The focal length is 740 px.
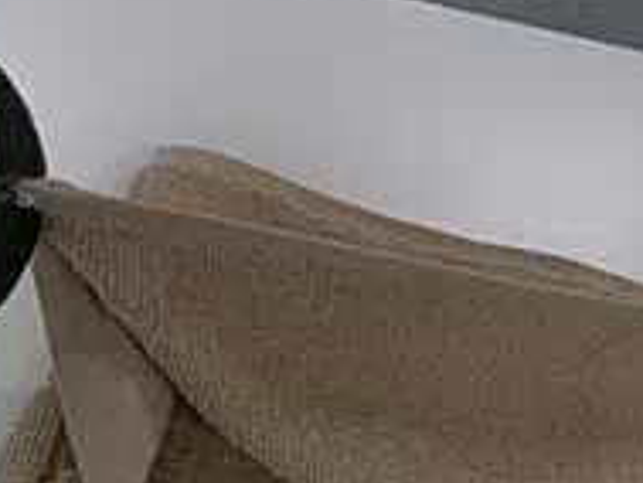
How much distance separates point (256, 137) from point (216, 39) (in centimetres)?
5.7

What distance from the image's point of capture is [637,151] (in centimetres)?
36.5

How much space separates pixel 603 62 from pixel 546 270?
14.4cm

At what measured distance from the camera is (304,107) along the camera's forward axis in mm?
327

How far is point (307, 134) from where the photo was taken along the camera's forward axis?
32.1 cm

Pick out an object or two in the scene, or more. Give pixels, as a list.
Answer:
- towel [525, 396]

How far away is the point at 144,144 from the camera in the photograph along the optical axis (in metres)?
0.297

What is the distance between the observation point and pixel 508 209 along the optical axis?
1.078ft

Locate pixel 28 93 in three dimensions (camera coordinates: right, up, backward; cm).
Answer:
(-12.1, 6.1, -29.6)

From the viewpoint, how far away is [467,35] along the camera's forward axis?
373mm

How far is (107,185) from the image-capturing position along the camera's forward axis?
0.283m

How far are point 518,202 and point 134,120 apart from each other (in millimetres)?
172

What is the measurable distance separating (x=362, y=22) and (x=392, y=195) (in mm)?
99

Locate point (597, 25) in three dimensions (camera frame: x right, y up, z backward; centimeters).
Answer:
(63.9, 50.4, -170.1)

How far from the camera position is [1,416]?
0.240 meters
